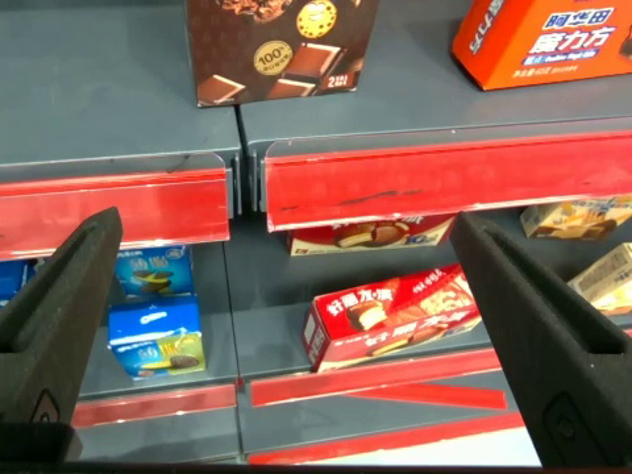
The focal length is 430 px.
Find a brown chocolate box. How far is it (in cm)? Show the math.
Location: (274, 46)
Edge pixels: (191, 53), (365, 53)
Size in the image = 365 - 191 = 174 px
Real size ≈ 8.5 cm
Distance from the camera = focal length × real size / size in the image = 430 × 8.5 / 174 = 21.0 cm
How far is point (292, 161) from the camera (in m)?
0.203
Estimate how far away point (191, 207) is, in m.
0.209
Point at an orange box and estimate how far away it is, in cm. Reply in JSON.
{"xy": [570, 40], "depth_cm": 21.5}
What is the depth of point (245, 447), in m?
0.540
